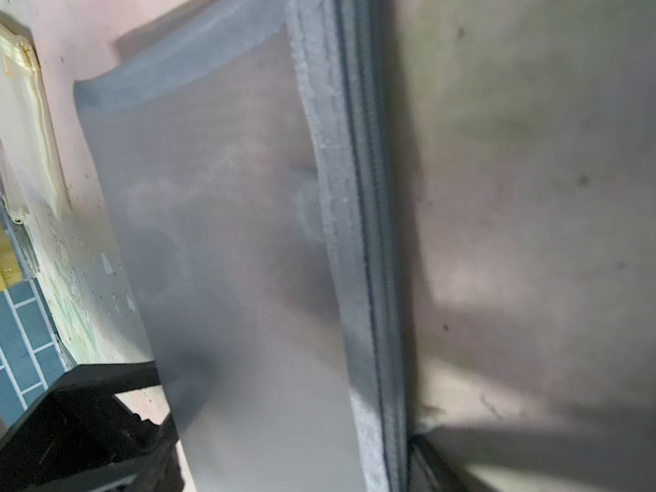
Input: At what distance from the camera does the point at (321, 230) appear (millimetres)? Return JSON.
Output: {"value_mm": 88}
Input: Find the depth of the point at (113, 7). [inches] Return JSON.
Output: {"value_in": 4.7}
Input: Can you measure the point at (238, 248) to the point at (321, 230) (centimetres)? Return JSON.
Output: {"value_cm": 3.2}
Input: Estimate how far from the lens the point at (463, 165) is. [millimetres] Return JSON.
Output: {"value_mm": 67}
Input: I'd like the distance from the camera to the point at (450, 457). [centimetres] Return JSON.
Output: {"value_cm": 9.1}
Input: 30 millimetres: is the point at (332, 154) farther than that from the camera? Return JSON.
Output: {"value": true}
